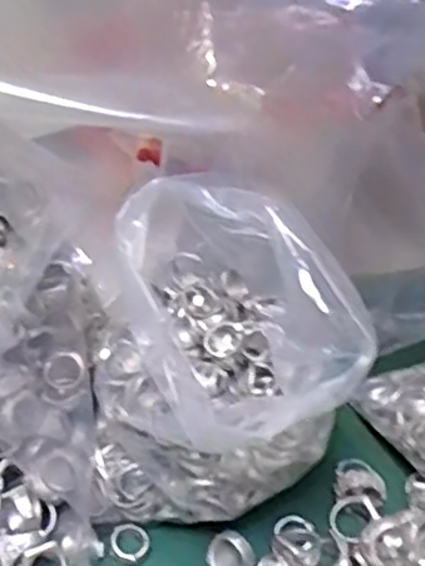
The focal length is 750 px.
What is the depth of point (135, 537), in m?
0.428
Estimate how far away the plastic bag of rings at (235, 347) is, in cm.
43.2
